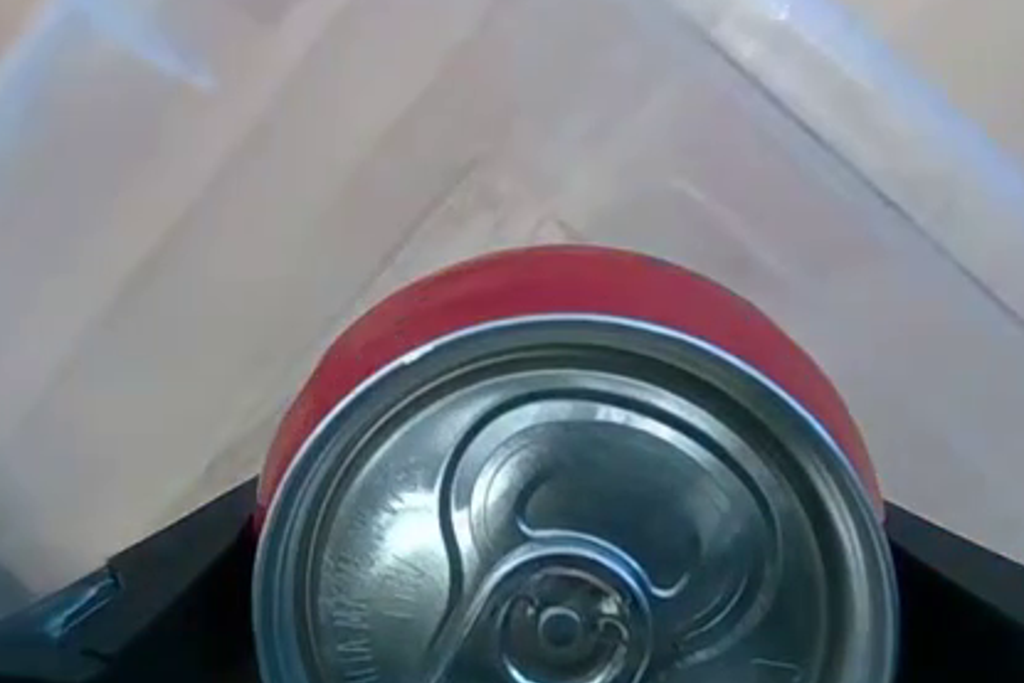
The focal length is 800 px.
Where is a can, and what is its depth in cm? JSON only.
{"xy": [573, 578], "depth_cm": 7.5}
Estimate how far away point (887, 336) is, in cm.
22.3
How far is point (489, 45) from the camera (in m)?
0.227
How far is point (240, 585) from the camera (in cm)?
8.2
